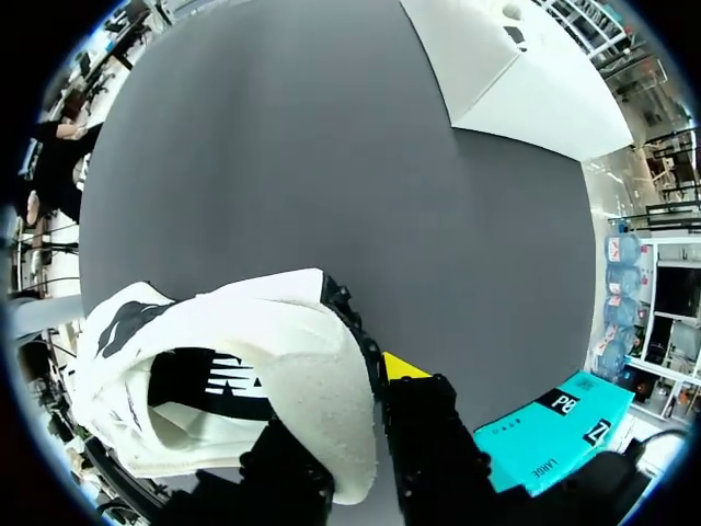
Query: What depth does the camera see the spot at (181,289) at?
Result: approximately 19.9 centimetres
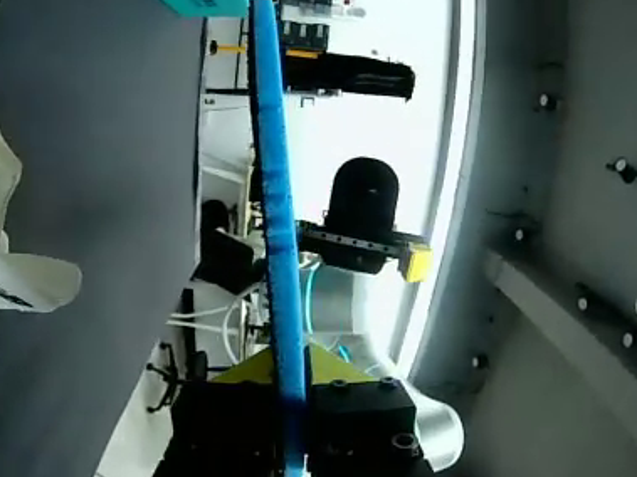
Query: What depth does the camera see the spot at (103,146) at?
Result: approximately 39.7 centimetres
